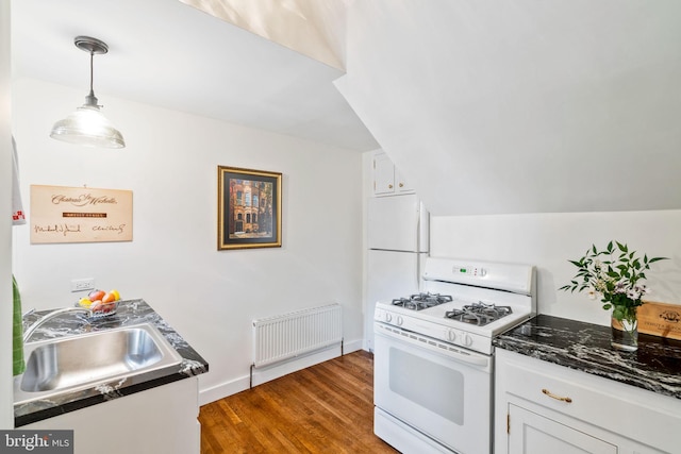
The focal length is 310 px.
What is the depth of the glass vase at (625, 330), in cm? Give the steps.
Edges: (634, 309), (634, 351)
True size: about 19.9 cm
Size in the image = 351 - 309 = 42 px
Distance from the camera = focal length * true size / size in the image = 310 * 19.9 / 42 = 146.9 cm
